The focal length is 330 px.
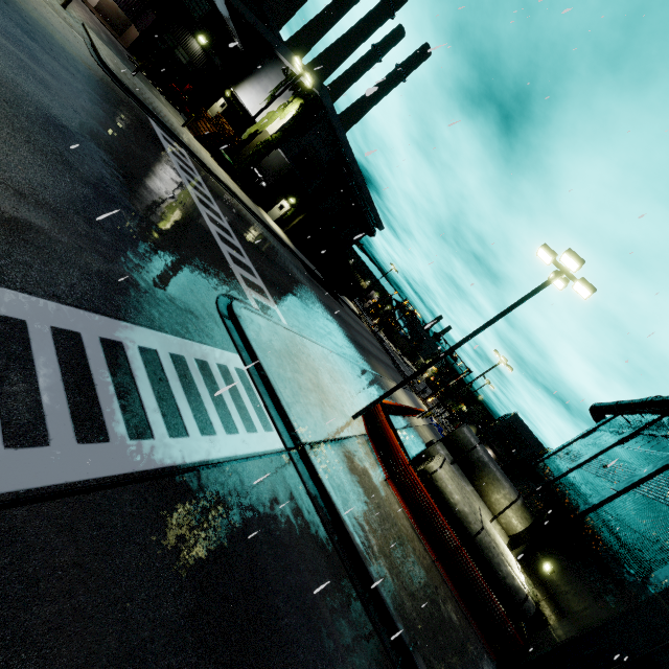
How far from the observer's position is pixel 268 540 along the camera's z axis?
5.71 meters

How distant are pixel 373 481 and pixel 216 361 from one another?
713 cm

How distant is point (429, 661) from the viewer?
7.97 metres

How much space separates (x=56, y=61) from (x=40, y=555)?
53.6 feet

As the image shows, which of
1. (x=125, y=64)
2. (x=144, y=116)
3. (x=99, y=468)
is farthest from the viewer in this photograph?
(x=125, y=64)

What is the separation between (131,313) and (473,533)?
13.3 metres

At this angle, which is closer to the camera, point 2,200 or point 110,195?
point 2,200

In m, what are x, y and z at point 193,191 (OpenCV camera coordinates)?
(-6.95, -7.06, 16.55)

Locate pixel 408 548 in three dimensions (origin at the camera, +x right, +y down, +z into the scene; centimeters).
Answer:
(230, 669, 1046)

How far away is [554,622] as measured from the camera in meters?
11.3

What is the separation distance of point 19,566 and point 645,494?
2120 centimetres

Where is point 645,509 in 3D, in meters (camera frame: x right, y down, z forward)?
(12.94, 7.29, 13.92)

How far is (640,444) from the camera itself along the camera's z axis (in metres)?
21.0

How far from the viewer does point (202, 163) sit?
74.4ft

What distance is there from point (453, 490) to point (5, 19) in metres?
21.9

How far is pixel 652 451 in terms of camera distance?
18.7 metres

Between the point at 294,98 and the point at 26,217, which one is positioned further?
the point at 294,98

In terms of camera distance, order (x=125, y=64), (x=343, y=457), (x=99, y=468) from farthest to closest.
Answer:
(x=125, y=64) > (x=343, y=457) > (x=99, y=468)

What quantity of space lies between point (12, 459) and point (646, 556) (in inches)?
676

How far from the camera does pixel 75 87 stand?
11820mm

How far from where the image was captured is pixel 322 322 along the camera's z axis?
78.3 feet

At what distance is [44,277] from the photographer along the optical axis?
5238 millimetres

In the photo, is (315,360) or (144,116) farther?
(144,116)
